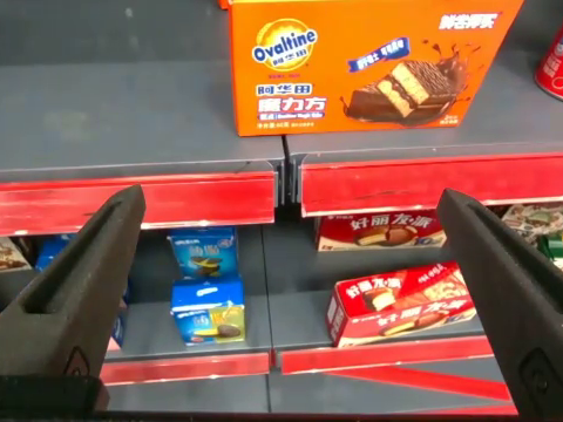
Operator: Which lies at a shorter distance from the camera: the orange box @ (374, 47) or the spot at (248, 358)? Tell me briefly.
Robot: Closer: the orange box @ (374, 47)
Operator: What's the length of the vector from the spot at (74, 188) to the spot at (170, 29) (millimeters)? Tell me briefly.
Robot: Somewhere around 224 mm.
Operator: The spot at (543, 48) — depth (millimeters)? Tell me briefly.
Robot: 381 mm, roughly.
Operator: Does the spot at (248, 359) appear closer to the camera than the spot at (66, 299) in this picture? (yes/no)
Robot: no
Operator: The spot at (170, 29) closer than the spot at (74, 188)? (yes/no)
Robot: no
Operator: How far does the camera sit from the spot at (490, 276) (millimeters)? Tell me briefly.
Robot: The camera is 99 mm from the spot at (490, 276).
